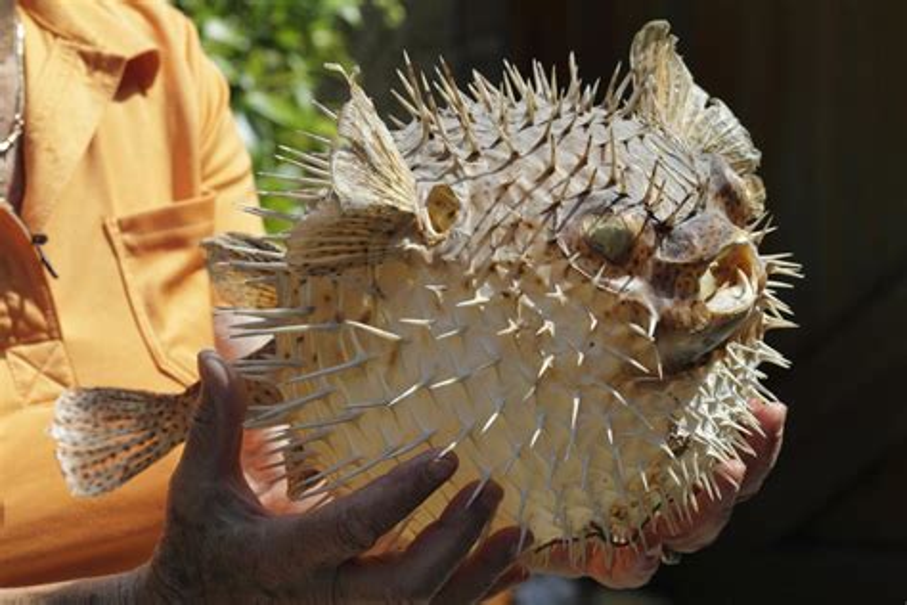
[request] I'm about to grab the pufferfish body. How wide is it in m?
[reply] 0.26 m.
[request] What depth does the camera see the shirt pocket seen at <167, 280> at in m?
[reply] 1.82 m.
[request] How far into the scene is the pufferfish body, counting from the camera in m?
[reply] 1.36 m.
